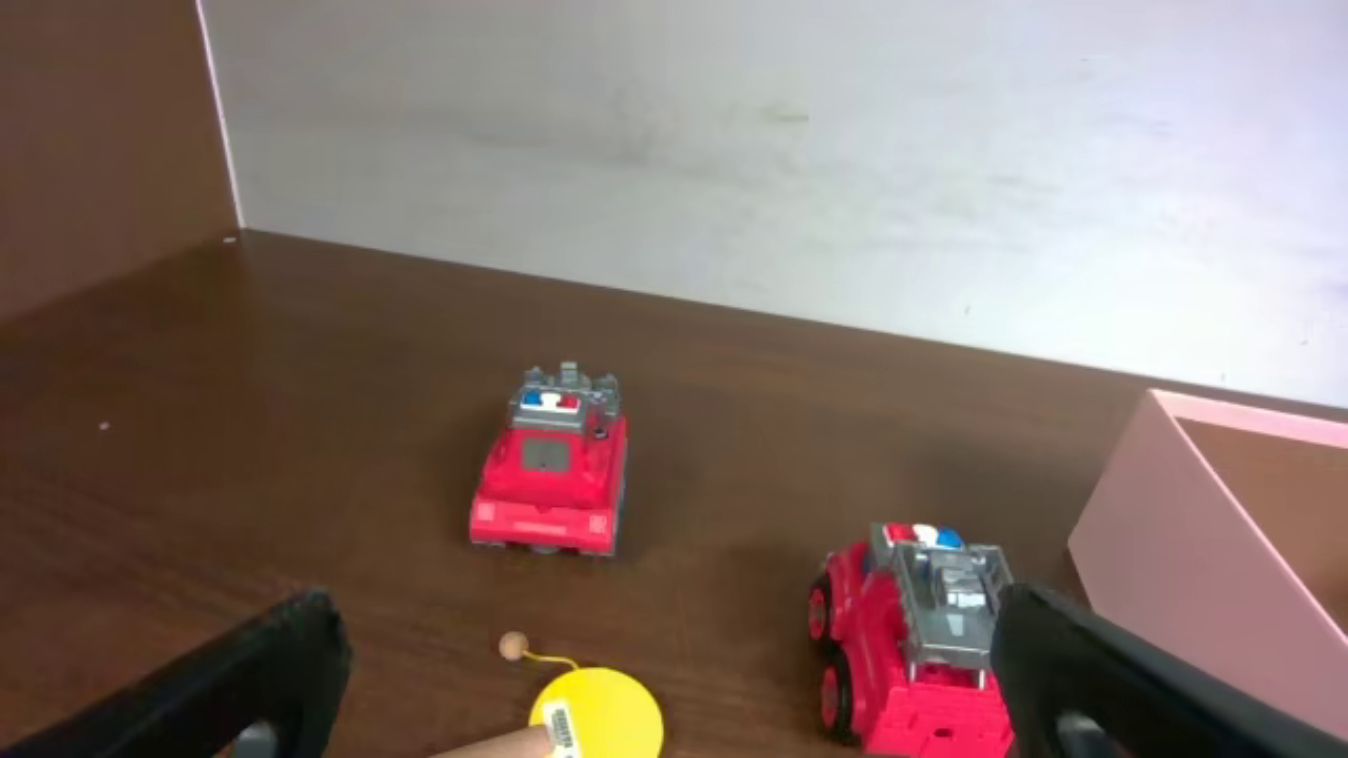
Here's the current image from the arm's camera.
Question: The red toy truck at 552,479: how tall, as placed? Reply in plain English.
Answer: It stands 8.3 cm high.

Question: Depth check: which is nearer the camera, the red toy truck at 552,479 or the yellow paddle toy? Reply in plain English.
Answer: The yellow paddle toy, by the look of it.

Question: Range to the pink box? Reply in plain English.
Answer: Looks like 26.1 cm.

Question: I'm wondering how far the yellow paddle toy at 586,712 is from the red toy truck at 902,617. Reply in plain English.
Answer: That's roughly 12.0 cm.

